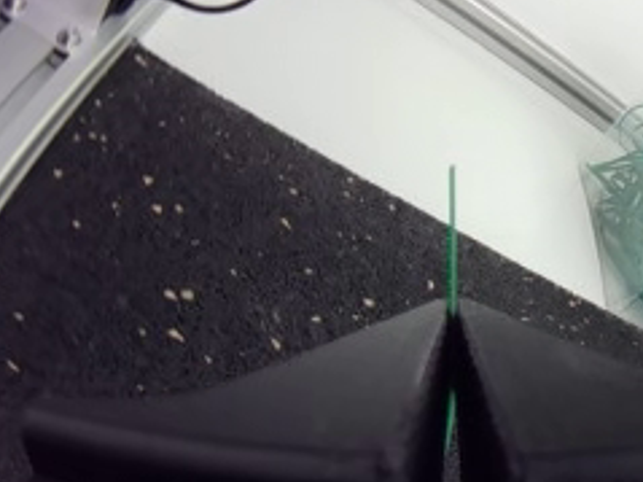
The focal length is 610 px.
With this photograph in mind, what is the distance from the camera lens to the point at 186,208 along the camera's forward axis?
12.43 inches

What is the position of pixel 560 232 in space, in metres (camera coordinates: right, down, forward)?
(0.213, -0.004, 0.519)

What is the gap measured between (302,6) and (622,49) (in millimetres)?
434

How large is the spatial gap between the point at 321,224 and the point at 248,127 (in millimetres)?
77

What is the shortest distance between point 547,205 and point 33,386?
46.1cm

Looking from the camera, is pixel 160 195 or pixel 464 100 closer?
pixel 160 195

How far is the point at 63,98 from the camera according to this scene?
27.9 centimetres

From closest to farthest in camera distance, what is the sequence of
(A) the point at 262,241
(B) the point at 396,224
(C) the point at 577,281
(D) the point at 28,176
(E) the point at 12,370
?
(E) the point at 12,370, (D) the point at 28,176, (A) the point at 262,241, (B) the point at 396,224, (C) the point at 577,281

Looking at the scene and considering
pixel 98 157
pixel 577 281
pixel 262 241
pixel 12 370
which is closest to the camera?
pixel 12 370

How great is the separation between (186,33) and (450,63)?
303 millimetres

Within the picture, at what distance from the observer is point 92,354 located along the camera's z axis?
0.807 feet

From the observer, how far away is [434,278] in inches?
15.07

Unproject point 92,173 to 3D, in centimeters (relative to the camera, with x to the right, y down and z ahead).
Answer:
(-11.7, -3.0, 29.5)

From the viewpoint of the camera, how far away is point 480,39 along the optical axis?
67.5cm

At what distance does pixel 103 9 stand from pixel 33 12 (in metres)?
0.041

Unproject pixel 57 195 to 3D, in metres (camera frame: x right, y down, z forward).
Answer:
(-0.129, -0.018, 0.277)

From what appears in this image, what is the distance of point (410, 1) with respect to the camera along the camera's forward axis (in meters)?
0.648

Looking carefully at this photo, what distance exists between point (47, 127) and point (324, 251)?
0.165 metres

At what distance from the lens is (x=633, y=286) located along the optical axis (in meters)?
0.464

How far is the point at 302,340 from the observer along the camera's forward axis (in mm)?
306

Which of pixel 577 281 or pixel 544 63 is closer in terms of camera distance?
pixel 577 281

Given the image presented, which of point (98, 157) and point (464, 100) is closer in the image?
point (98, 157)

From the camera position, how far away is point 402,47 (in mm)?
572
